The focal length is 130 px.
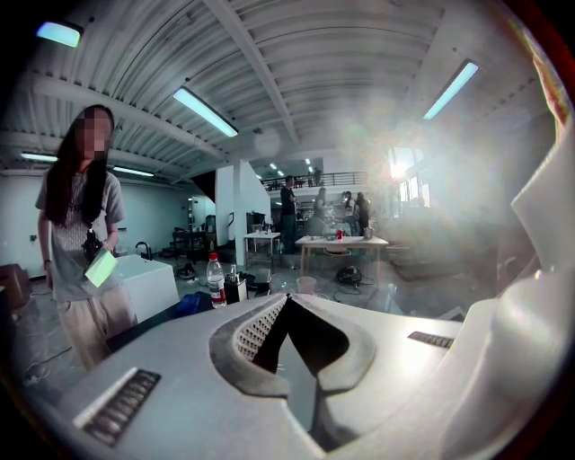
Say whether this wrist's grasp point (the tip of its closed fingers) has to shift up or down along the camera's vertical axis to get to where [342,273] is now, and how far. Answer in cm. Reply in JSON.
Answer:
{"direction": "down", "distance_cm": 76.4}

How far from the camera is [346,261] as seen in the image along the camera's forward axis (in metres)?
2.967

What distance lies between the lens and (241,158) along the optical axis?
335.2cm

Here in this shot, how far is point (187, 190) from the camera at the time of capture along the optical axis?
502.2 centimetres

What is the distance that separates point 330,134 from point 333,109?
0.799 metres

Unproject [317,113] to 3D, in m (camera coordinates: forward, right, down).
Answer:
(2.069, 0.562, -2.163)

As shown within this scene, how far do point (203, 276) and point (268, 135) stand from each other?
3547mm

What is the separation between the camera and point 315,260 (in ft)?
10.227

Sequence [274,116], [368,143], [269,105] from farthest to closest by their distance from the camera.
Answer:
[368,143] > [274,116] > [269,105]

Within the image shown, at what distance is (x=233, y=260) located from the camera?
3745mm

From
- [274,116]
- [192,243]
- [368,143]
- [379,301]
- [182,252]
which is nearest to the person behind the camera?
[379,301]

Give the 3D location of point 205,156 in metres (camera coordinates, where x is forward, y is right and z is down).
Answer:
(3.396, -2.427, -2.142)

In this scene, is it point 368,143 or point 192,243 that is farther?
point 192,243

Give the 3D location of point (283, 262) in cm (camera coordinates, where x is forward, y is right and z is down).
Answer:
(334.1, -10.1, 84.4)

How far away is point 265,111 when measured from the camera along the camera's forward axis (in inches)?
78.95

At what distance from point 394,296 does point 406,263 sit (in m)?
1.359

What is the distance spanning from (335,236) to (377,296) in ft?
4.136

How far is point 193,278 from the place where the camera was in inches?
96.88

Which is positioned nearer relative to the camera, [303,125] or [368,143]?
[303,125]

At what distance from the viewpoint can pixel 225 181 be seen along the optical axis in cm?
408.1

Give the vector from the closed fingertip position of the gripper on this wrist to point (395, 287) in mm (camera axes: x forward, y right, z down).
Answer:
(1714, 1803, 935)

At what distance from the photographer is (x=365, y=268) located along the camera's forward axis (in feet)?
9.115

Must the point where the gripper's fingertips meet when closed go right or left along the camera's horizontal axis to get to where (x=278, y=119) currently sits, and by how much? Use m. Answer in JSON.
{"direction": "left", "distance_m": 0.162}

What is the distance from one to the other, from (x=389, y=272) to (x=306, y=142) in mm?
3434

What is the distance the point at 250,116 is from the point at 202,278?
3414mm

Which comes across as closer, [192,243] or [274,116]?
[274,116]

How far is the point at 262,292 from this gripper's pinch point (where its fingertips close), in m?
0.362
